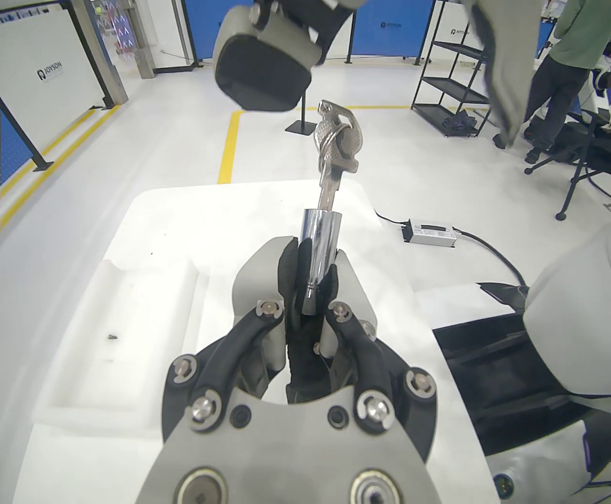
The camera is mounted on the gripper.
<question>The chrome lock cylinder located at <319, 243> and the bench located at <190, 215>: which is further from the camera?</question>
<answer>bench</answer>
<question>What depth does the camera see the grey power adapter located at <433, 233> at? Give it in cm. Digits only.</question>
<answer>128.2</answer>
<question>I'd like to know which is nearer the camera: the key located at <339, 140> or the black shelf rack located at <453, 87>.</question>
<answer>key</answer>
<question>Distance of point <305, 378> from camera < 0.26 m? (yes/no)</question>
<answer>yes</answer>
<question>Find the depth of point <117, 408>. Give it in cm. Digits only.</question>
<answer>27.8</answer>
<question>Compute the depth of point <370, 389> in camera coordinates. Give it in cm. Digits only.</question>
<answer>6.2</answer>
